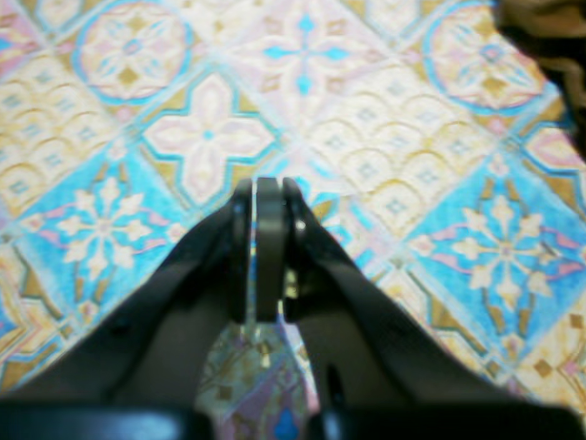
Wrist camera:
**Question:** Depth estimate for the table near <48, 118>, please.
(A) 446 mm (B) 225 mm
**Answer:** (B)

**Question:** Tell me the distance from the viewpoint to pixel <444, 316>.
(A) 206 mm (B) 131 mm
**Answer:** (A)

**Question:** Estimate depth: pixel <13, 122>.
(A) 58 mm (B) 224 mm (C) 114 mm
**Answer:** (B)

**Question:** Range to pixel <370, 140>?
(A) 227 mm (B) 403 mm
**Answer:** (A)

